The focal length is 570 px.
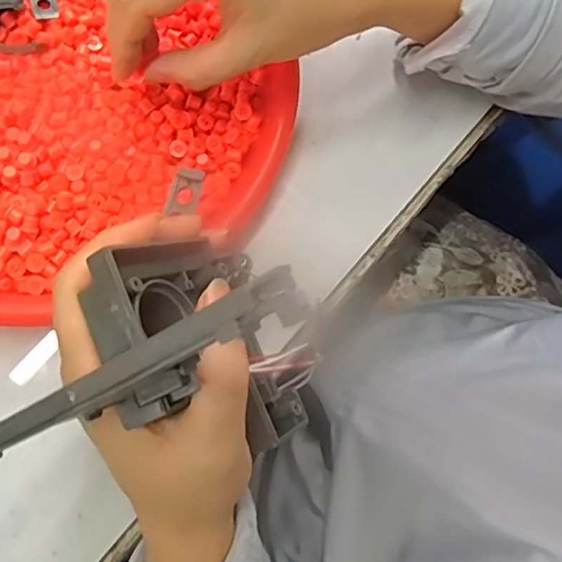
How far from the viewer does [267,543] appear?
0.397m

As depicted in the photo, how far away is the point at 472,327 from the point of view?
15.57 inches

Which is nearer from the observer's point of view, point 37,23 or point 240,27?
point 240,27

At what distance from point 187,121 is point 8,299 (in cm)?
12.4

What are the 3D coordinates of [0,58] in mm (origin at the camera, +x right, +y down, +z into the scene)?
(-143, -113, 260)

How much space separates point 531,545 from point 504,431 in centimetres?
3.7

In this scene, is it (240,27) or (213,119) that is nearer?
(240,27)

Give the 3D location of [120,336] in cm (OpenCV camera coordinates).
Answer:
(-5.1, 1.7, 17.9)

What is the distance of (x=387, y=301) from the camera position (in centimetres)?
47.3

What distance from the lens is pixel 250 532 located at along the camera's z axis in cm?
25.5

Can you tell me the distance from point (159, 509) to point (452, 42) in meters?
0.232

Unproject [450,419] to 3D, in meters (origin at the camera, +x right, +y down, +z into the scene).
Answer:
(0.068, 0.054, 0.257)

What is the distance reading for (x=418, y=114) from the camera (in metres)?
0.334

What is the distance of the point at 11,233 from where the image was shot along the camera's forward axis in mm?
259

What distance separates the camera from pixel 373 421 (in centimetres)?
28.6

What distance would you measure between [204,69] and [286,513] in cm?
29.2

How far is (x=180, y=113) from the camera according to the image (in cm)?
28.2

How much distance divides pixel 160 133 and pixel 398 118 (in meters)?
0.142

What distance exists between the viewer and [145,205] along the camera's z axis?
27.4cm

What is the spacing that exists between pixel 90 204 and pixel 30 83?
0.229 ft

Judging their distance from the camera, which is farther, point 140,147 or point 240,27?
point 140,147
